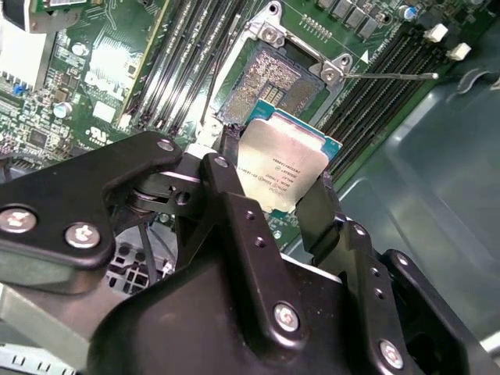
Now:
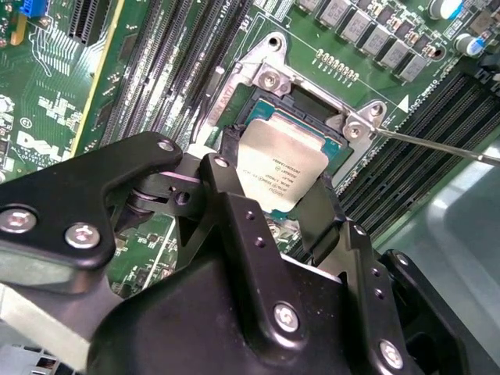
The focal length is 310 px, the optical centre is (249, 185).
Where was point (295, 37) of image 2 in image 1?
[287, 5]
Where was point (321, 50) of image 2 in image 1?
[305, 15]
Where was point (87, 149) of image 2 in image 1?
[141, 80]
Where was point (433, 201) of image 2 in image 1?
[390, 136]
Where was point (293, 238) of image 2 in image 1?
hidden
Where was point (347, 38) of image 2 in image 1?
[323, 6]
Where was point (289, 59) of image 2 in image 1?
[283, 21]
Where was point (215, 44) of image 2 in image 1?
[232, 7]
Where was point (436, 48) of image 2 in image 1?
[385, 15]
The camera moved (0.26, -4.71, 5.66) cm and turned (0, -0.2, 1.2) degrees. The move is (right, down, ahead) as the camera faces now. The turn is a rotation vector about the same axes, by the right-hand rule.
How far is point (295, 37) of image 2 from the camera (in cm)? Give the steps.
In image 1: (287, 5)
Lens distortion: small
Without the rotation = (287, 5) rotated by (0, 0.2, -1.2) degrees = (284, 4)
Shift in y = 4 - 37 = -33 px
Pixels from centre = 4 - 185 = -181 px
Depth = (focal length * move down - pixels from centre * move ahead) / shift = (310 * (-4.71) - (-181) * 5.66) / (-33) = (-1460.1 - (-1024.46)) / (-33) = -435.64 / (-33) = 13.2 cm
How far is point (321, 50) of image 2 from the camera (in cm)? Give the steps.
In image 1: (305, 15)
Lens distortion: small
Without the rotation = (305, 15) rotated by (0, 0.2, -1.2) degrees = (303, 14)
Shift in y = 14 - 50 = -36 px
Pixels from centre = 14 - 185 = -171 px
Depth = (focal length * move down - pixels from centre * move ahead) / shift = (310 * (-4.71) - (-171) * 5.66) / (-36) = (-1460.1 - (-967.86)) / (-36) = -492.24 / (-36) = 13.7 cm
